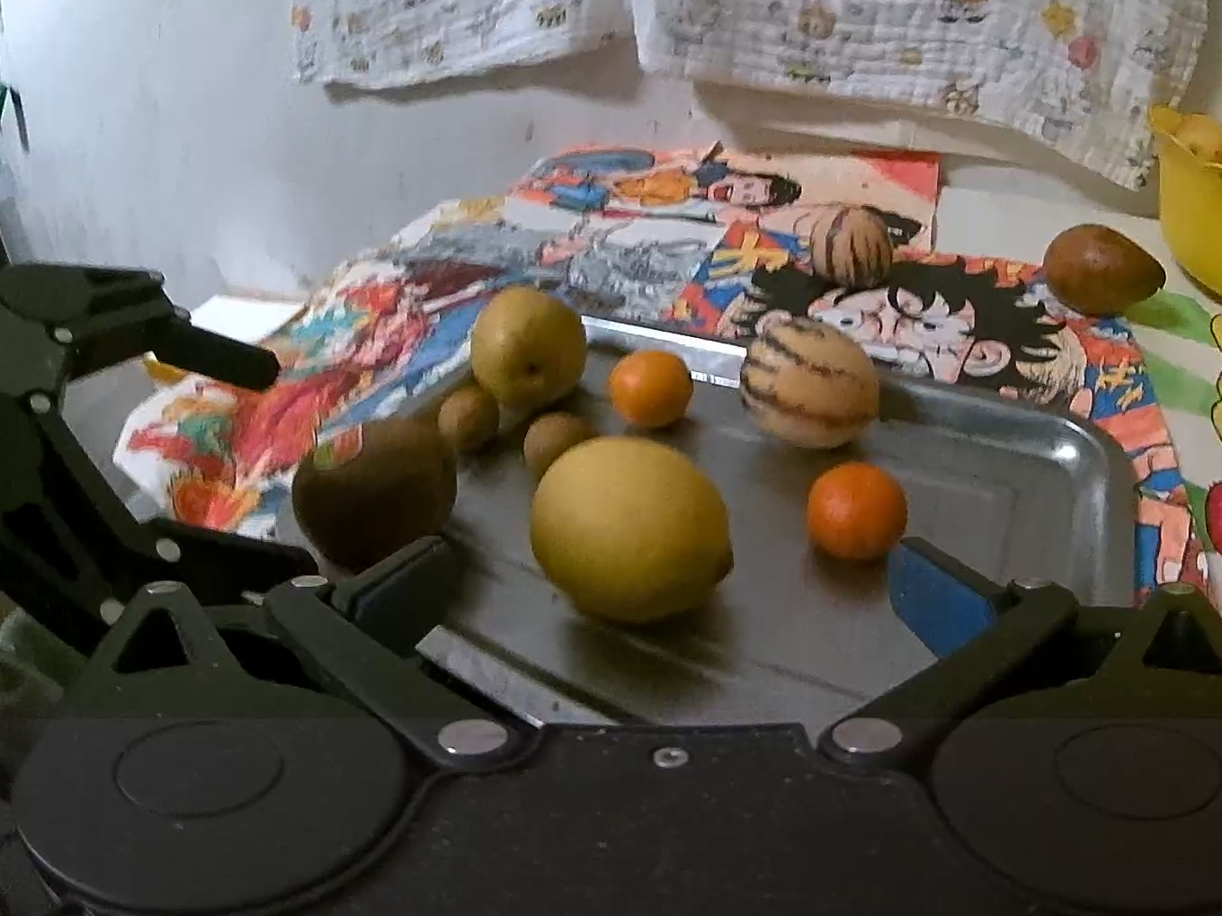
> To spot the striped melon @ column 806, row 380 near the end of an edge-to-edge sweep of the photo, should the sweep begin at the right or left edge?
left
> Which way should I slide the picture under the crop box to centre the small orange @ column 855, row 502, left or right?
left
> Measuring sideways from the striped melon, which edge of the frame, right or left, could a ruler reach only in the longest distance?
left
